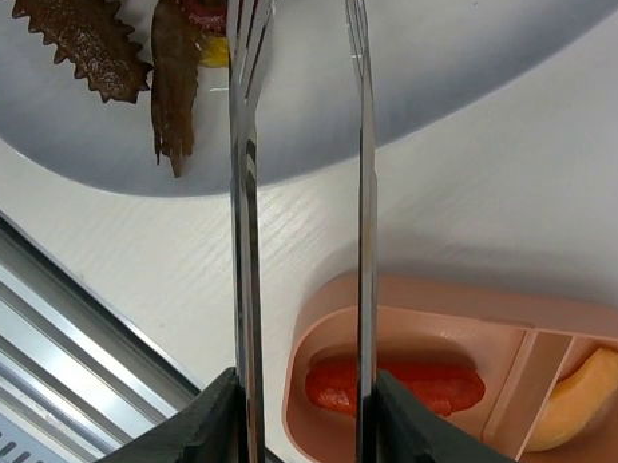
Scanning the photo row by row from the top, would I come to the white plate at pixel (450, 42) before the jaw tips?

yes

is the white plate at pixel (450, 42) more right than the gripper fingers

yes

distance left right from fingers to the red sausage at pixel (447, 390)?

right: 7.1 cm

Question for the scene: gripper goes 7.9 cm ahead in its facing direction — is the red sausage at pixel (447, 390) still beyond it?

no

